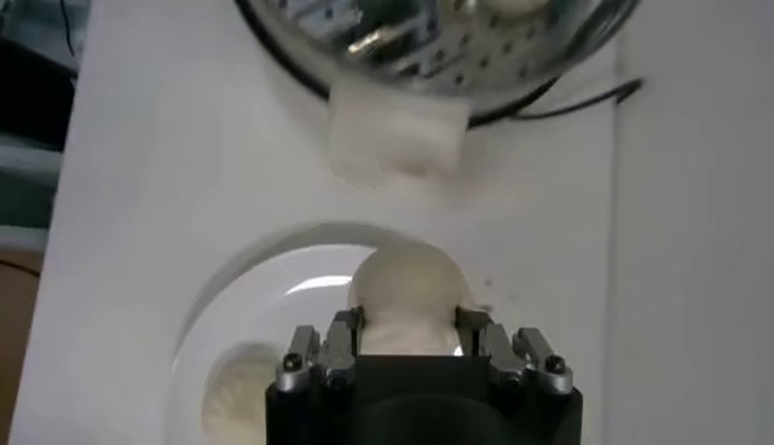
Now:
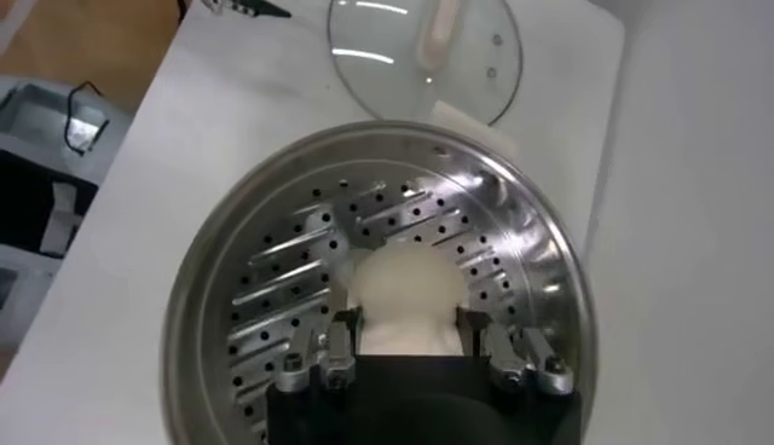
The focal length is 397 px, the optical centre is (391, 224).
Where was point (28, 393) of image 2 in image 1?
[94, 151]
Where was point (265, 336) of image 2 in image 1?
out of view
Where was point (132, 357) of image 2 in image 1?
[179, 111]
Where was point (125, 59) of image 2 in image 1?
out of view
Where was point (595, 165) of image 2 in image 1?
out of view
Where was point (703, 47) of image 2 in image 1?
out of view
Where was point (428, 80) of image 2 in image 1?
out of view
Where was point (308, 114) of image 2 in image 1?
out of view
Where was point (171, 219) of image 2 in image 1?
out of view
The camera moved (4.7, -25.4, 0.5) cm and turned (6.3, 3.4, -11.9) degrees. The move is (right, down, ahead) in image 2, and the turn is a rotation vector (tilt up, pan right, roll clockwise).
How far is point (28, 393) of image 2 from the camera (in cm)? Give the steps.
Same point in image 1: (94, 151)
Lens distortion: small
With the camera's turn undone = (94, 151) rotated by (-6.3, -3.4, 11.9) degrees = (81, 130)
Parallax in y = 130 - 393 = -263 px
Pixels from centre = 130 - 224 = -94 px
Depth = (focal length * move down - pixels from centre * move ahead) / parallax = (397 * (-25.4) - (-94) * 0.5) / (-263) = (-10083.8 - (-47)) / (-263) = -10036.8 / (-263) = 38.2 cm
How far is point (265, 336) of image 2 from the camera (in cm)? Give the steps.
Same point in image 1: out of view, so can't triangulate
Estimated depth: about 30.6 cm
